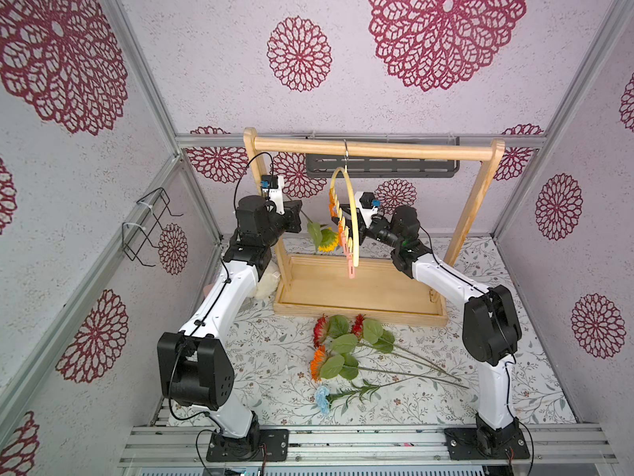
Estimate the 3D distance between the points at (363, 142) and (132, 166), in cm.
62.3
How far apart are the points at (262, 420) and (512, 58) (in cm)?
118.7
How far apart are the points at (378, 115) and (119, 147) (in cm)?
70.8
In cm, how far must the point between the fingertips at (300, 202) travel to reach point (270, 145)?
19.5
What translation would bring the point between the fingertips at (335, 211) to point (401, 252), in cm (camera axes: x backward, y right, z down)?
8.0, 16.5, 11.6
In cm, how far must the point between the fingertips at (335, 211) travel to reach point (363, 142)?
22.0
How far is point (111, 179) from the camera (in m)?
0.710
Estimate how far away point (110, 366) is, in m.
0.716
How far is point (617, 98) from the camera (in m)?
0.725
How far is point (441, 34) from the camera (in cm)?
75.0
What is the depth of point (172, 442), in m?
0.771
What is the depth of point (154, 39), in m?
0.754
